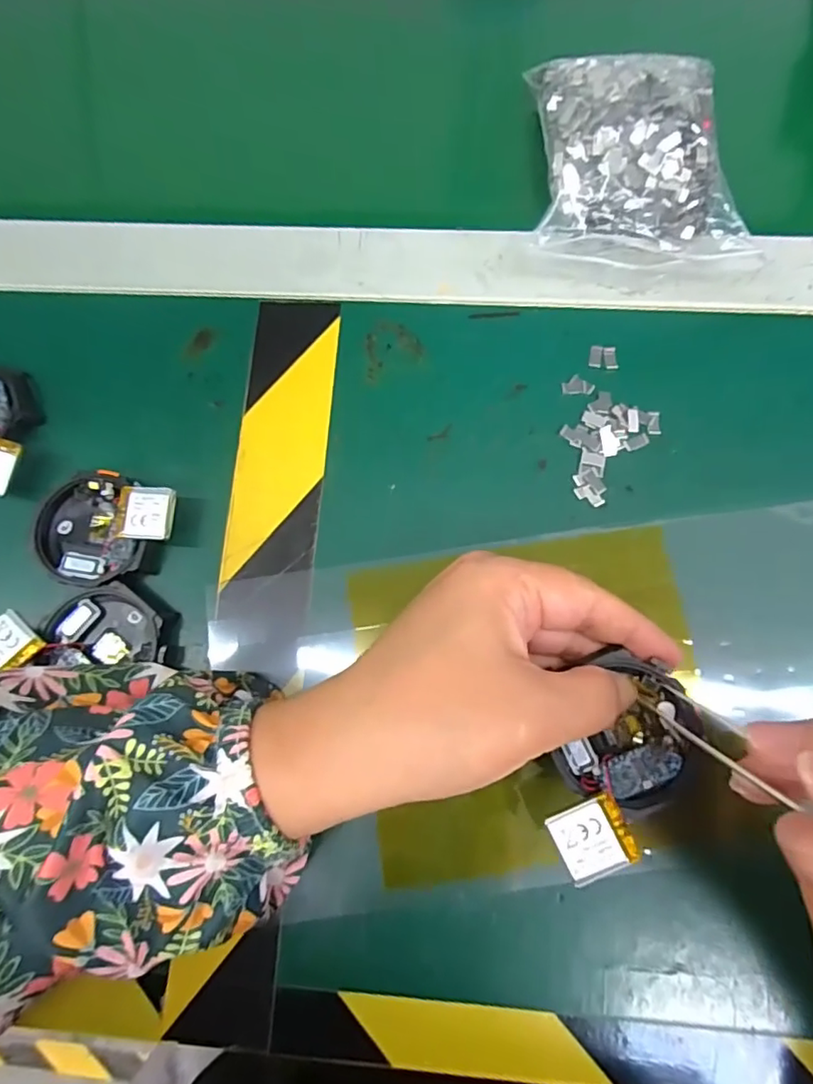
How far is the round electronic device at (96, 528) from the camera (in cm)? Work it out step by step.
Edge pixels: (34, 528), (173, 528)
True size ≈ 5.9 cm
Apparent size = 173 − 34 = 139 px
Focal length ≈ 570 px
Depth = focal length × true size ÷ apparent size = 570 × 5.9 ÷ 139 = 24.2 cm
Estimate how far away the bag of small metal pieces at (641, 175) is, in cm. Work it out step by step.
Edge pixels: (535, 237), (752, 237)
True size ≈ 10.2 cm
Apparent size = 752 − 535 = 217 px
Depth = focal length × true size ÷ apparent size = 570 × 10.2 ÷ 217 = 26.8 cm
